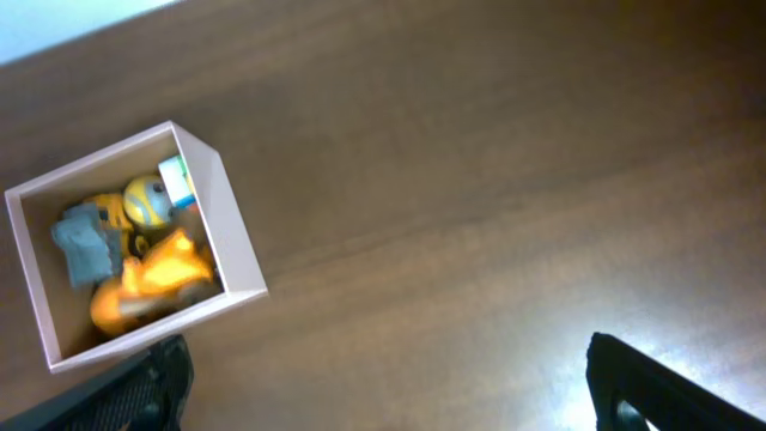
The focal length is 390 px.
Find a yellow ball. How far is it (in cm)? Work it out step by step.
Position in the image: (147, 205)
Edge pixels: (147, 176), (147, 228)
Apparent size = 228 − 176 = 52 px
Real size ≈ 5.8 cm
Distance from the camera = focal length × real size ÷ apparent size = 390 × 5.8 ÷ 52 = 43.5 cm
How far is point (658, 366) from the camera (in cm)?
7.5
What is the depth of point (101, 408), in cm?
6.6
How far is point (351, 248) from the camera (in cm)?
46.0
